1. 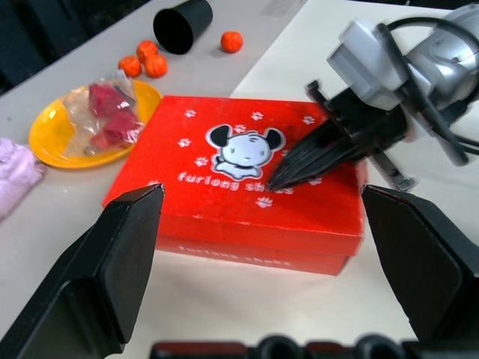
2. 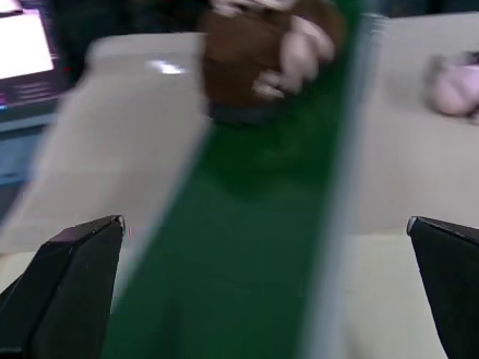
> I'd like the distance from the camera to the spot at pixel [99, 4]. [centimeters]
around 86.0 cm
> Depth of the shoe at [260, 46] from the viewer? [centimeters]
around 27.0 cm
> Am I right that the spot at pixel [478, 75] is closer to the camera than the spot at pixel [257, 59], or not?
no
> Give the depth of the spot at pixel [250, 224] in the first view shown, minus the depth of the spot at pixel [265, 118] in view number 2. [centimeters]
-5.5 cm
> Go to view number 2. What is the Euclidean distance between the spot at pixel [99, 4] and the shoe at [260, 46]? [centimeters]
around 71.0 cm
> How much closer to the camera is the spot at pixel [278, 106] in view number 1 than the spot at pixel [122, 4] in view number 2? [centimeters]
56.2 cm
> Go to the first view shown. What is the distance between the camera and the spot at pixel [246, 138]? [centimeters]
around 27.9 cm
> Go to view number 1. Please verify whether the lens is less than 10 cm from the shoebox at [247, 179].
no
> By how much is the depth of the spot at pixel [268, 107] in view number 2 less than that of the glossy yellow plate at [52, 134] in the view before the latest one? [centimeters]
13.7 cm
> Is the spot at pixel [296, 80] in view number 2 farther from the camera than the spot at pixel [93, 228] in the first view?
yes
